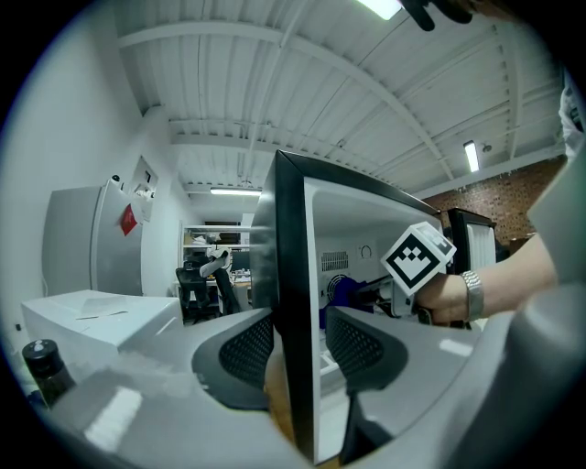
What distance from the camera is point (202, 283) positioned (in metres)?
2.019

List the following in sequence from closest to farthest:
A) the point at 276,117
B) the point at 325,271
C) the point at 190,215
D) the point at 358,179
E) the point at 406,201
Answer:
1. the point at 358,179
2. the point at 406,201
3. the point at 325,271
4. the point at 276,117
5. the point at 190,215

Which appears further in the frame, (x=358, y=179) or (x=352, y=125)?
(x=352, y=125)

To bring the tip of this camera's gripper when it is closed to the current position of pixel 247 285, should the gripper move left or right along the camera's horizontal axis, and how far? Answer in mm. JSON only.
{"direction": "left", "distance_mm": 581}

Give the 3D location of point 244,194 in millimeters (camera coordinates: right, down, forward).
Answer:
(-1180, -966, 2871)

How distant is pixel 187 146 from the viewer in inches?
62.93

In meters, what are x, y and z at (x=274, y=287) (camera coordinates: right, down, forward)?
(-0.018, 0.036, 0.098)

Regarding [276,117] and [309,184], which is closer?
[309,184]

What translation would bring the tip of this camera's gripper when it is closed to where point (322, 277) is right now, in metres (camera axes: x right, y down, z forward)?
(0.053, 0.044, 0.226)

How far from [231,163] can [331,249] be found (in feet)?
9.518

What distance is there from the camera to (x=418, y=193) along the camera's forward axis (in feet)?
10.721

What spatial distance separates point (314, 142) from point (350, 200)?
2433 millimetres

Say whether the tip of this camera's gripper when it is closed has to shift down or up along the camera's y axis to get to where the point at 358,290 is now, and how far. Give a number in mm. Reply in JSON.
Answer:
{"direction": "down", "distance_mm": 47}

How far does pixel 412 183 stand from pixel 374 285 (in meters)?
4.549

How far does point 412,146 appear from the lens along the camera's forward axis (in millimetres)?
1816

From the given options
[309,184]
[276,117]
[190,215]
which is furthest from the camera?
[190,215]

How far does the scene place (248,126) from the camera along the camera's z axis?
1615 mm

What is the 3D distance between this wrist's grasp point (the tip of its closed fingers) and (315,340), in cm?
3.1

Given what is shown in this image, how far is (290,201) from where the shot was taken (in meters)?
0.093

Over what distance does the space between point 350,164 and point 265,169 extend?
5.876 ft

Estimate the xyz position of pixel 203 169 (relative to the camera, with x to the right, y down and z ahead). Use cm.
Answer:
(-200.3, -145.1, 242.6)

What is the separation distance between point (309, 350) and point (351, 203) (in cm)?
12.9

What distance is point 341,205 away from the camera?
4.96 inches

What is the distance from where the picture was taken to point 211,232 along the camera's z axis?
3.145m

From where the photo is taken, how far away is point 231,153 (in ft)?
6.935

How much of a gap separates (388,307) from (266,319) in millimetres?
221

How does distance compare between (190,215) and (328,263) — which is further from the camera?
(190,215)
